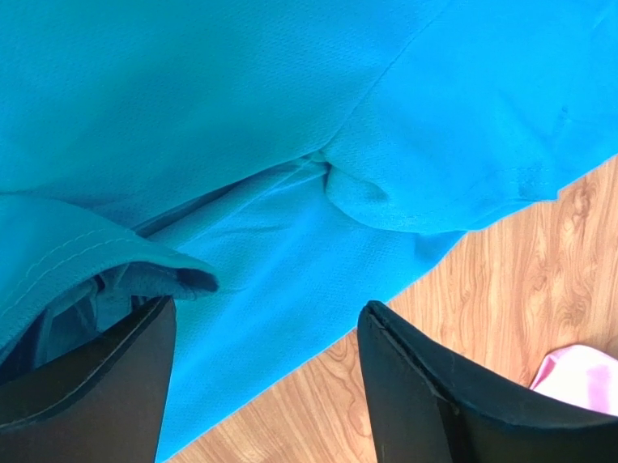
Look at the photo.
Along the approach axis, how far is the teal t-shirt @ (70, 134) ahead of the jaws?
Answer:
4.1 centimetres in the pointing direction.
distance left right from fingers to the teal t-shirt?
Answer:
5.8 centimetres to the left, roughly.
